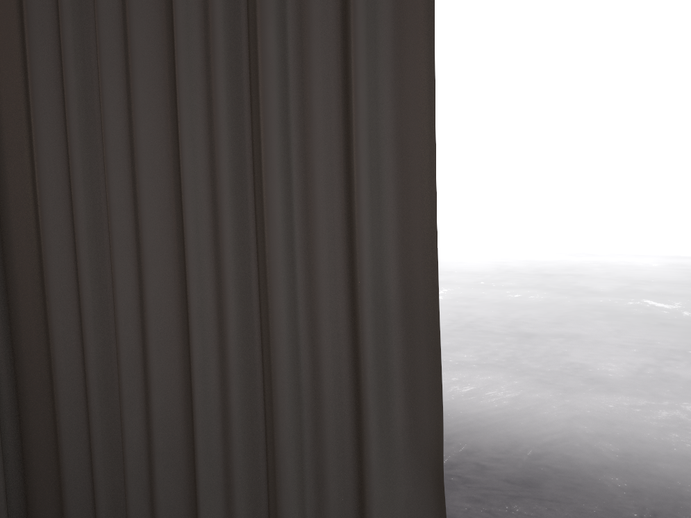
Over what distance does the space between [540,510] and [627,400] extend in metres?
1.04

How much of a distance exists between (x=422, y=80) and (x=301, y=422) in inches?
16.1

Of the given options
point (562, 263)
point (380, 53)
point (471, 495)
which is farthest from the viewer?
point (562, 263)

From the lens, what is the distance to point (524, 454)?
7.26ft

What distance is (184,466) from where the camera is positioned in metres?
0.81

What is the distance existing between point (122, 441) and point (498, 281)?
15.9 feet

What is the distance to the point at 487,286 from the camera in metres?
5.19

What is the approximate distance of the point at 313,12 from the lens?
65cm

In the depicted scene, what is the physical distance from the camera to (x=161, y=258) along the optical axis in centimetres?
77

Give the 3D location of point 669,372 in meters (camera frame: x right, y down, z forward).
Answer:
(1.58, 0.55, 3.02)

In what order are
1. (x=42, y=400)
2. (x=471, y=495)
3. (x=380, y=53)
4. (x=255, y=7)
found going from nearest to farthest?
(x=380, y=53)
(x=255, y=7)
(x=42, y=400)
(x=471, y=495)

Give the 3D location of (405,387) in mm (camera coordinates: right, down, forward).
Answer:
(66, 140, 679)

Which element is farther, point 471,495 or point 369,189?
point 471,495

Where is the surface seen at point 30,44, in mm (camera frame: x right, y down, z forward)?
(-406, -277, 784)

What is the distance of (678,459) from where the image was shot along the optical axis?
2.15m

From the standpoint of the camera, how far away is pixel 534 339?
3.61 m

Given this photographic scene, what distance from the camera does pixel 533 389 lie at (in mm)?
2835

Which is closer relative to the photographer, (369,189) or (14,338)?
(369,189)

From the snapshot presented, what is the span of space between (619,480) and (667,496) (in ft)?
0.47

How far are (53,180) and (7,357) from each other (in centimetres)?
30

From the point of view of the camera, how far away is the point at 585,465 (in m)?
2.13

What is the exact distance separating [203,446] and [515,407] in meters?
2.10

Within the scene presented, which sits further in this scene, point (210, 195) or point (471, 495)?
point (471, 495)
